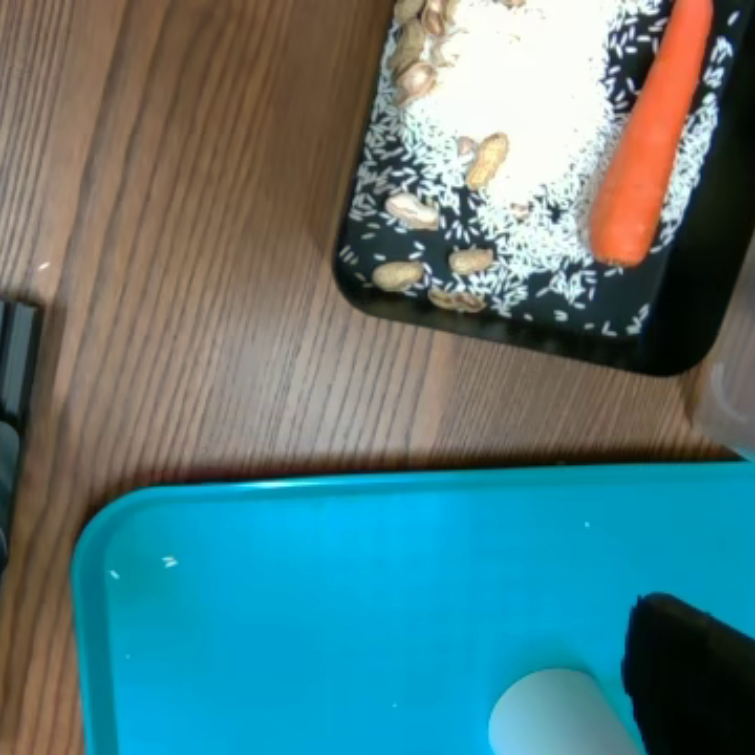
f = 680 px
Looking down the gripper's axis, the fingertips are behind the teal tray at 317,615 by 20.9 centimeters.
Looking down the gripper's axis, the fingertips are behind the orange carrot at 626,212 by 24.4 centimeters.
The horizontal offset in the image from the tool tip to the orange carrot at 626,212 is 14.8 centimeters right.
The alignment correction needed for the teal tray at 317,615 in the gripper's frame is 0.7 centimeters right and 20.9 centimeters down.
